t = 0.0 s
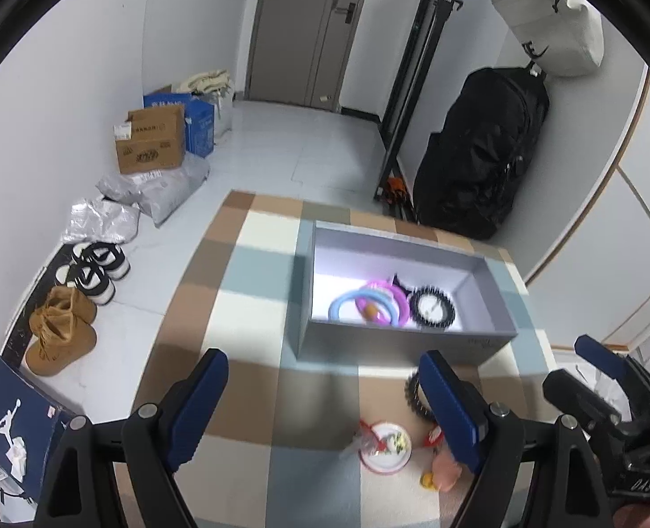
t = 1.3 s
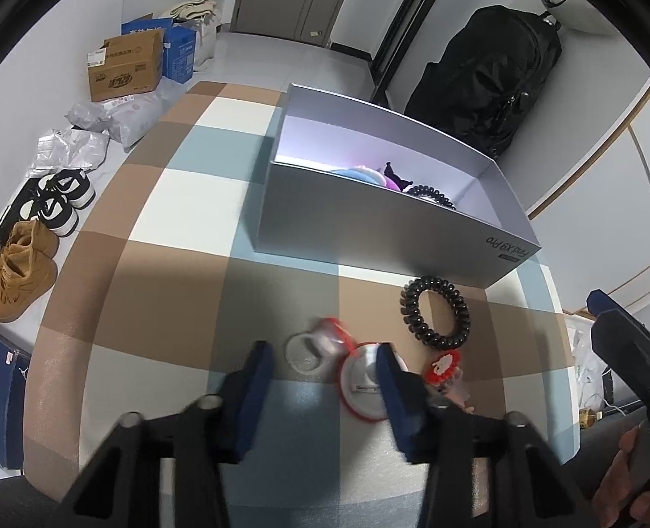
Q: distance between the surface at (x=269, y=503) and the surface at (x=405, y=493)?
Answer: The Euclidean distance from the surface at (x=269, y=503) to the surface at (x=405, y=493) measures 7.0 cm.
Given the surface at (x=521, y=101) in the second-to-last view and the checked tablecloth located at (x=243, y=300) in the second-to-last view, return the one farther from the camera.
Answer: Seen from the camera, of the surface at (x=521, y=101) in the second-to-last view and the checked tablecloth located at (x=243, y=300) in the second-to-last view the further one is the surface at (x=521, y=101) in the second-to-last view.
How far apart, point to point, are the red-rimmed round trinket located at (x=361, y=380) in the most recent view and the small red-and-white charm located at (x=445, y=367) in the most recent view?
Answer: Taking depth into account, the red-rimmed round trinket located at (x=361, y=380) in the most recent view and the small red-and-white charm located at (x=445, y=367) in the most recent view are 4.7 cm apart.
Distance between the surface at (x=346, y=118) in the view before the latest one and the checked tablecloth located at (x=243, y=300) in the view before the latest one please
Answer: The vector from the surface at (x=346, y=118) in the view before the latest one to the checked tablecloth located at (x=243, y=300) in the view before the latest one has a length of 233.3 cm.
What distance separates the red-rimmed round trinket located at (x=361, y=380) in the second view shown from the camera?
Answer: Seen from the camera, the red-rimmed round trinket located at (x=361, y=380) in the second view shown lies at a depth of 12.8 cm.
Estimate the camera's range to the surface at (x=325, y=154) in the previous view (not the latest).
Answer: The distance from the camera to the surface at (x=325, y=154) in the previous view (not the latest) is 148.5 cm.
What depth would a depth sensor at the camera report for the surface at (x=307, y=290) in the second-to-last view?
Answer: The surface at (x=307, y=290) in the second-to-last view appears at a camera distance of 19.5 cm.
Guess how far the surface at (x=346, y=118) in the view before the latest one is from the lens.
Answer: Seen from the camera, the surface at (x=346, y=118) in the view before the latest one lies at a depth of 215.1 cm.
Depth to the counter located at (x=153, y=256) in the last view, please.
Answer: Along the camera's viewing axis, the counter located at (x=153, y=256) in the last view is 12.9 cm out.
